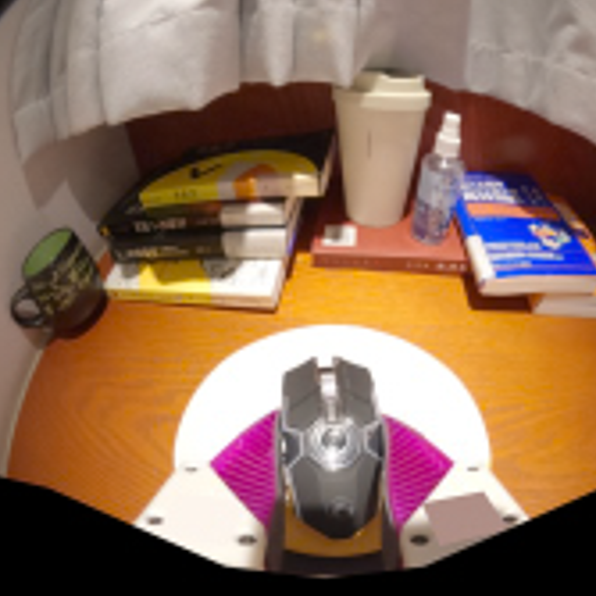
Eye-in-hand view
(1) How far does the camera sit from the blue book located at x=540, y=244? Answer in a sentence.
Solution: Seen from the camera, the blue book located at x=540, y=244 lies at a depth of 24.3 centimeters.
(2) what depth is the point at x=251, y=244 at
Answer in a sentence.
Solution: In camera coordinates, the point at x=251, y=244 has a depth of 28.8 centimeters.
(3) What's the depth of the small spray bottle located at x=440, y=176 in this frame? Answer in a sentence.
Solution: The z-distance from the camera to the small spray bottle located at x=440, y=176 is 24.5 centimeters.
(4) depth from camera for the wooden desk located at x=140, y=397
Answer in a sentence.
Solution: Measured from the camera, the wooden desk located at x=140, y=397 is 24.1 centimeters away.
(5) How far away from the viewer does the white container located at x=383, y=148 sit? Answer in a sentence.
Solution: The white container located at x=383, y=148 has a depth from the camera of 25.3 centimeters.
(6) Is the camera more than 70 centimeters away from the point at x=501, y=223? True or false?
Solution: False
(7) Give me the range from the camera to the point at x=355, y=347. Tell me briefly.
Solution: The depth of the point at x=355, y=347 is 25.3 centimeters.
